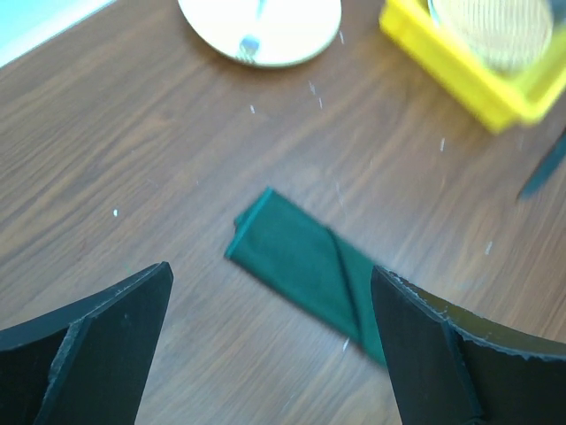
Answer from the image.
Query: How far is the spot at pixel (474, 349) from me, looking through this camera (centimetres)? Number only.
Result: 6.8
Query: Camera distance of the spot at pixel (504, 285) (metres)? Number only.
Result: 0.409
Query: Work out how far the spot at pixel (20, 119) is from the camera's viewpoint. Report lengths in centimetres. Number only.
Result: 35.8
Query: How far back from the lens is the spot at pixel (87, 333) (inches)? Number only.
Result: 3.3
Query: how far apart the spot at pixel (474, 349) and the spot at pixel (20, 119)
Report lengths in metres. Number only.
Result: 0.449
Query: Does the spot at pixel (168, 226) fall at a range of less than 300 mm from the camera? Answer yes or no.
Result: no
